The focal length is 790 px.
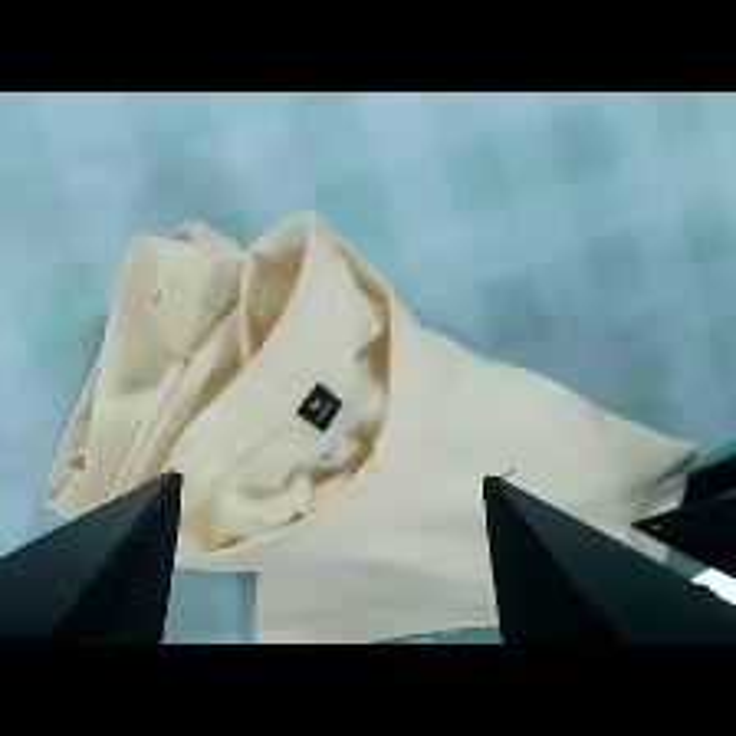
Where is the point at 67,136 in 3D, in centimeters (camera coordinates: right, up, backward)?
(-12.5, 11.1, -35.8)

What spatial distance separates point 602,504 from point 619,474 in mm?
20

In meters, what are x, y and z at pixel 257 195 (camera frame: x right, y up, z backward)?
(-0.042, 0.093, -0.393)

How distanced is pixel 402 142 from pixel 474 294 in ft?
0.301

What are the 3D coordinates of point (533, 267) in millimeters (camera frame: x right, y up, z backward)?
(111, 66, -457)

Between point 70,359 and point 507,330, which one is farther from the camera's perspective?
point 507,330

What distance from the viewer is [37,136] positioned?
0.353 metres

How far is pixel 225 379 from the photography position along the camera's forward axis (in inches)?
14.70

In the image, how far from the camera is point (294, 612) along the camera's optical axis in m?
0.407

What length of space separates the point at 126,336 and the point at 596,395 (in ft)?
0.912

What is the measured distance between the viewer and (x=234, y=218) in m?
0.389

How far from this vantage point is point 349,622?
418mm

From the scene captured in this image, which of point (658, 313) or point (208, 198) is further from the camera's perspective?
point (658, 313)

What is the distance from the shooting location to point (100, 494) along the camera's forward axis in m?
0.367

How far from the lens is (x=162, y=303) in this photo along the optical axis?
0.365m

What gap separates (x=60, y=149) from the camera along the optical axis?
357mm

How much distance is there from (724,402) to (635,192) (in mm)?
152

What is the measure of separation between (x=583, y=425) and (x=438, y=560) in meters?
0.111

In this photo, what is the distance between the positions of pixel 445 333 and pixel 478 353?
0.076ft

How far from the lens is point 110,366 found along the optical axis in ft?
1.205
